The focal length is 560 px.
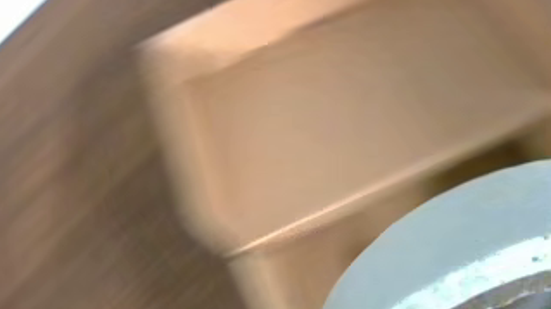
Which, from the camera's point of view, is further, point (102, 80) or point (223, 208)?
point (102, 80)

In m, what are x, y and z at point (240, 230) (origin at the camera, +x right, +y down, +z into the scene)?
(-0.018, 0.041, 0.300)

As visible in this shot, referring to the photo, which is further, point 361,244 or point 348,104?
point 361,244

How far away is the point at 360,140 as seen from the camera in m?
0.318

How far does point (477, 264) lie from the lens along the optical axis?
6.2cm

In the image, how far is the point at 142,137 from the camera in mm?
425

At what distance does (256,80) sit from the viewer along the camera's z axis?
1.172ft

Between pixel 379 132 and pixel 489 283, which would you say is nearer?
pixel 489 283

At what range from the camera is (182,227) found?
40.9cm

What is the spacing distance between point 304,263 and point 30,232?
0.675ft

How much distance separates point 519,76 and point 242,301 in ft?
0.810

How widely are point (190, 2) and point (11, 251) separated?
0.228m

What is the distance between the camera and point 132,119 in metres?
0.428

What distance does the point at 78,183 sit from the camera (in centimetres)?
42.7

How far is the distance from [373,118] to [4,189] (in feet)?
0.937

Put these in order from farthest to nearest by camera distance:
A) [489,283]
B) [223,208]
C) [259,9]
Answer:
[259,9] → [223,208] → [489,283]

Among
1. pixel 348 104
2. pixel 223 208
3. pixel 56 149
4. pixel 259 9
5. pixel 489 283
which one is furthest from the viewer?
pixel 56 149

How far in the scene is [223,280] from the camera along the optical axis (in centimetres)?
39.7

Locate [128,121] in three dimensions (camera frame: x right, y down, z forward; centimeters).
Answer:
(-10.7, -2.4, 42.9)

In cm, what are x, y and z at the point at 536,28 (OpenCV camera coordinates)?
(18.6, -9.0, 39.0)

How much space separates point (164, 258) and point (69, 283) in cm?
7.3

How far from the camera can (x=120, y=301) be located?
40.7 centimetres

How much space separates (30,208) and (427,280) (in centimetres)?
41.7
